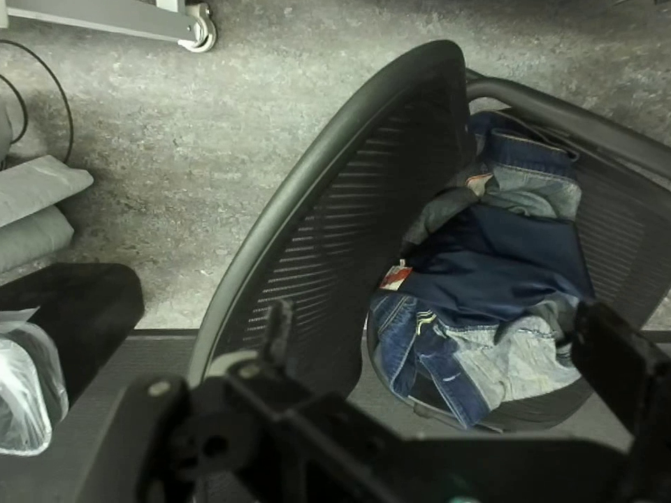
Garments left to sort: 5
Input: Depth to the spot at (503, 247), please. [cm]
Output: Approximately 69.4 centimeters
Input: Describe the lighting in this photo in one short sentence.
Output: The lighting is dim and uneven, with dark areas along the bottom.
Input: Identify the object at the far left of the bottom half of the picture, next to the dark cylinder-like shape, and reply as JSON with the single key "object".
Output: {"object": "clear plastic bag or liner"}
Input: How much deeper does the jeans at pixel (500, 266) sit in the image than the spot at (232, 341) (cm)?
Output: Approximately 21.2 centimeters
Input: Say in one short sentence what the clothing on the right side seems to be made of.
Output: Most of it seems to be made of denim.
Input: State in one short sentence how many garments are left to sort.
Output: There are 5 garments left to sort.
